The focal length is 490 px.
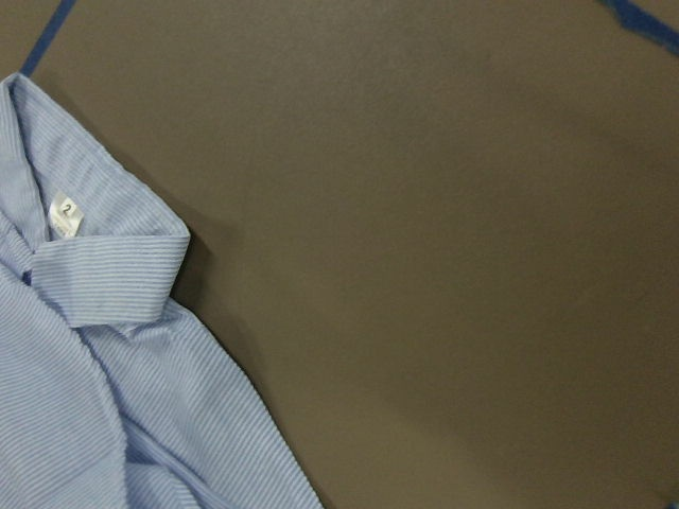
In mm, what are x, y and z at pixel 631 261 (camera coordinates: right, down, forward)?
(112, 3, 189)

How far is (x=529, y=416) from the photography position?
200 millimetres

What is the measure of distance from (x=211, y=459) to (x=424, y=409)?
0.11m

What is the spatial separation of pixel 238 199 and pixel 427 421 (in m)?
0.14

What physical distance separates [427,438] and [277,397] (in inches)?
2.90

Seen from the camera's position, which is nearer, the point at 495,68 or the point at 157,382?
the point at 495,68

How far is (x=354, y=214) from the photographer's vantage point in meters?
0.23

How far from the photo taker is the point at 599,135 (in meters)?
0.19

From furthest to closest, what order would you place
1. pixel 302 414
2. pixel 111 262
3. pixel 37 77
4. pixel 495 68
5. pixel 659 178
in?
pixel 37 77
pixel 111 262
pixel 302 414
pixel 495 68
pixel 659 178

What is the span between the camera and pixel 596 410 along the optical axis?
19.2 centimetres

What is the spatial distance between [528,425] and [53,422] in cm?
23.7

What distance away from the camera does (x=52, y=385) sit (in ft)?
0.89

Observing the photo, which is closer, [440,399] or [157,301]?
[440,399]

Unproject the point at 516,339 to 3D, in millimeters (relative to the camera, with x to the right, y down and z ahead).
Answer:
(72, 36, 203)

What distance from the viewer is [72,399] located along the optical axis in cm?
26.6

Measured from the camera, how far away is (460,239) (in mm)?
211

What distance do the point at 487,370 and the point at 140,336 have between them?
16.8cm

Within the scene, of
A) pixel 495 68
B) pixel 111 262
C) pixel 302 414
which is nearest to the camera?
pixel 495 68

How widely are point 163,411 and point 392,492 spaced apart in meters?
0.13

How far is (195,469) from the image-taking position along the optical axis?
253mm

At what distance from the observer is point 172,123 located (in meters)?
0.26

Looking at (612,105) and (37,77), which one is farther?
(37,77)

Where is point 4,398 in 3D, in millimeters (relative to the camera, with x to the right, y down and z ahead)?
(-183, 79, 266)
